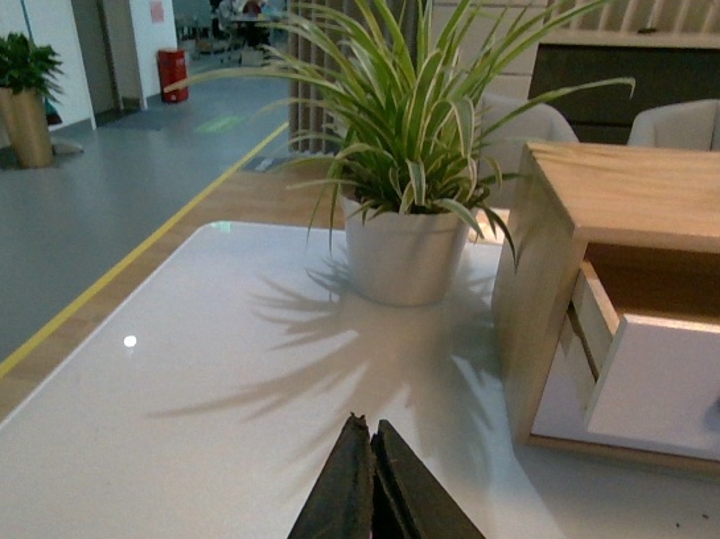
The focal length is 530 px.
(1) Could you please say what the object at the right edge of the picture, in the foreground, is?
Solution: It is a small wooden cabinet with an open drawer.
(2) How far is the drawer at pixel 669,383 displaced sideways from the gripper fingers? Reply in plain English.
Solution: For the drawer at pixel 669,383: 18.3 centimetres right.
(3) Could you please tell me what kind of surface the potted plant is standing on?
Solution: A glossy white tabletop
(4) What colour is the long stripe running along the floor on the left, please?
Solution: The stripe on the floor is yellow.
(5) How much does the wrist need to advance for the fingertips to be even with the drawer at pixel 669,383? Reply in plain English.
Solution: 15.4 centimetres ahead.
